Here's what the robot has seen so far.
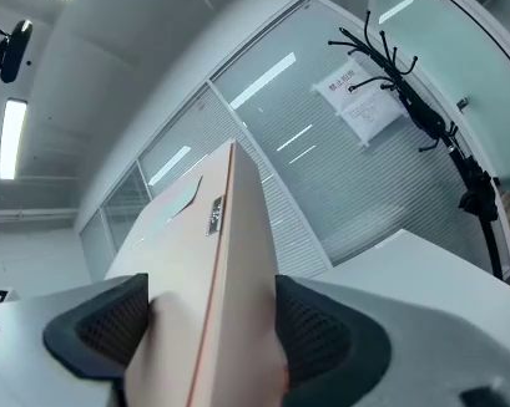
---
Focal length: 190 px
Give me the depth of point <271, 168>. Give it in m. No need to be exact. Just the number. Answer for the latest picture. 1.21
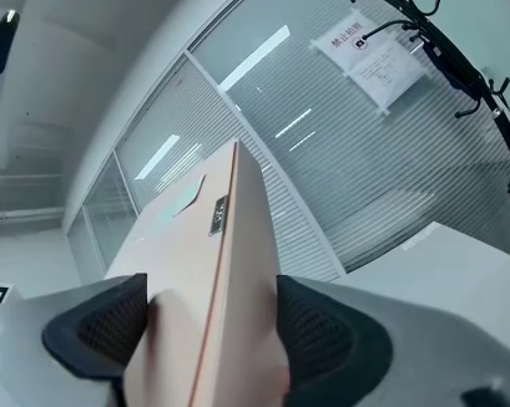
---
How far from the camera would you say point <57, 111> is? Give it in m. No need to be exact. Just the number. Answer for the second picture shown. 1.38
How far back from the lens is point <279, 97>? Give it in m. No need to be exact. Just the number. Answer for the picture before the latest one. 1.17
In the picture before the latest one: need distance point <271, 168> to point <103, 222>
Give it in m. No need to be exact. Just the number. 2.24
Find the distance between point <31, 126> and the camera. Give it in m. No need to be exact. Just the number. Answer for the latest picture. 1.20
